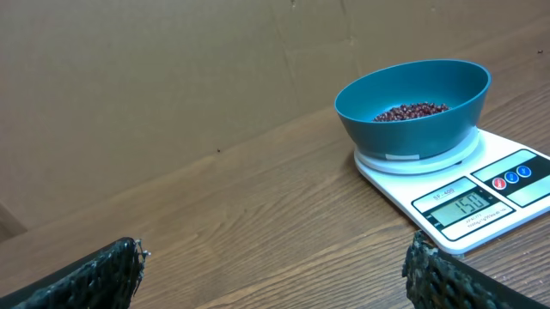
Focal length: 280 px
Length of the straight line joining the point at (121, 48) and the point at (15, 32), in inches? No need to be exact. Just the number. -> 6
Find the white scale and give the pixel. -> (468, 193)
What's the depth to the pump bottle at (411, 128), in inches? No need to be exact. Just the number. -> Not in frame
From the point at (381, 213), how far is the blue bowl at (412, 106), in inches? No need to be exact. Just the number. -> 7
